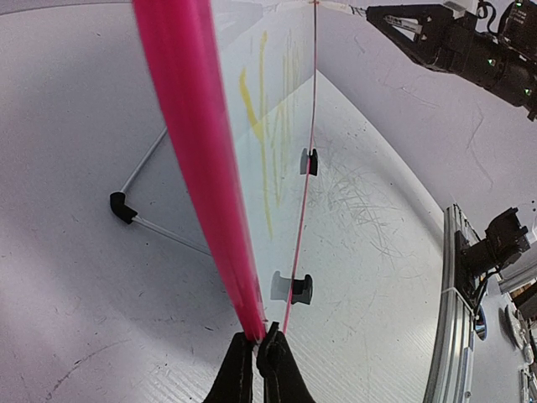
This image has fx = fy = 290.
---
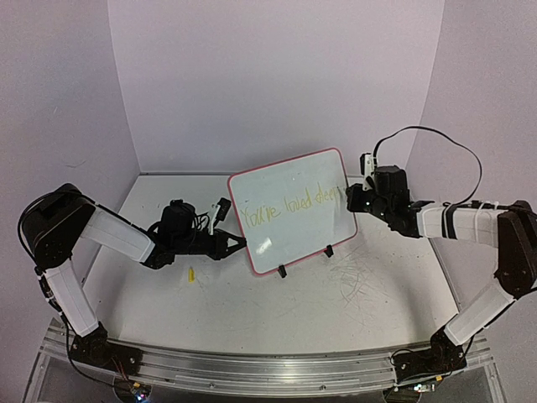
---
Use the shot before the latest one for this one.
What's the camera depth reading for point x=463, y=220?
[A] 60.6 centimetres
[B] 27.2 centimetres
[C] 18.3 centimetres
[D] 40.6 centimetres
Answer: [A] 60.6 centimetres
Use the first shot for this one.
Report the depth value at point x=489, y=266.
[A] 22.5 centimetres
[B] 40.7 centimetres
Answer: [B] 40.7 centimetres
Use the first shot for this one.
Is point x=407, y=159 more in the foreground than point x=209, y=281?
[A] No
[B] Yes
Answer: [A] No
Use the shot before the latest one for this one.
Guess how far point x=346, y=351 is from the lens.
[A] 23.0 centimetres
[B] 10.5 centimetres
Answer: [A] 23.0 centimetres
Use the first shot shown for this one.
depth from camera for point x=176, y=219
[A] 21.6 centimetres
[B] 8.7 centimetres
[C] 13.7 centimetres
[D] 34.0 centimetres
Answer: [A] 21.6 centimetres
